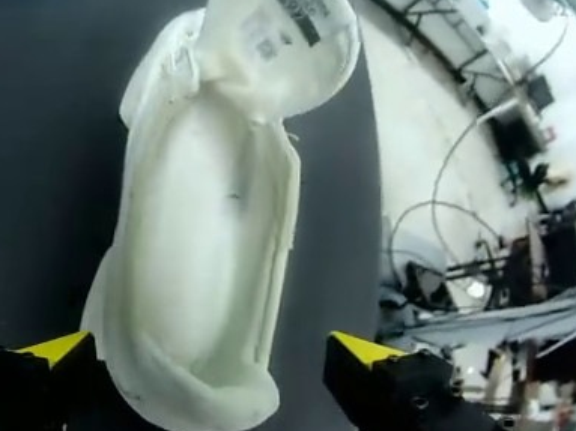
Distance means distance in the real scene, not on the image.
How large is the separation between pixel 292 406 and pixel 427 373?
0.622ft

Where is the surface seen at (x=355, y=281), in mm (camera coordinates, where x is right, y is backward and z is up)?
(66, -293, -61)

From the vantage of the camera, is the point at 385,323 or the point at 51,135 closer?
the point at 51,135

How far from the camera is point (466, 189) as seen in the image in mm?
2411

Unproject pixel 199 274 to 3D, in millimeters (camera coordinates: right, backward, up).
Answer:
(-54, -188, -37)

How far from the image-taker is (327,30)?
0.110m

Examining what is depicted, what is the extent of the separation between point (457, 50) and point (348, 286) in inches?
149.11

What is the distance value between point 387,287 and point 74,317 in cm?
102.5

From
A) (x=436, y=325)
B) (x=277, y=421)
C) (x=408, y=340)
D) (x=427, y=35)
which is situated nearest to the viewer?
(x=277, y=421)

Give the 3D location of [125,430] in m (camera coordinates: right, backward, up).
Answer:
(-0.095, -0.149, -0.140)

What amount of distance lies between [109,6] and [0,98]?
0.471 feet

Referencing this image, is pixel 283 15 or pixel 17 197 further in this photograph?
pixel 17 197

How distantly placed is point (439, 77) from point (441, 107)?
58.8 centimetres

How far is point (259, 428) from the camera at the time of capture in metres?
0.202

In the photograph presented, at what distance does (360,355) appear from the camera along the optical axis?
0.089 m

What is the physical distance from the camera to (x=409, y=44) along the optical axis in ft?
8.773

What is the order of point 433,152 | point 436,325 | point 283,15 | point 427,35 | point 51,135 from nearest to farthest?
point 283,15 < point 51,135 < point 436,325 < point 433,152 < point 427,35

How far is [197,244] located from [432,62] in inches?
141.73

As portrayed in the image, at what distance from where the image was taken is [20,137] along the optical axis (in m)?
0.154

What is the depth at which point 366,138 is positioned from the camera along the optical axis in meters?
0.366

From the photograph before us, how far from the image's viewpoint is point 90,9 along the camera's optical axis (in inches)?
8.20

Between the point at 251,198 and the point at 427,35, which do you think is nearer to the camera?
the point at 251,198

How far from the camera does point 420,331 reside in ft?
3.050
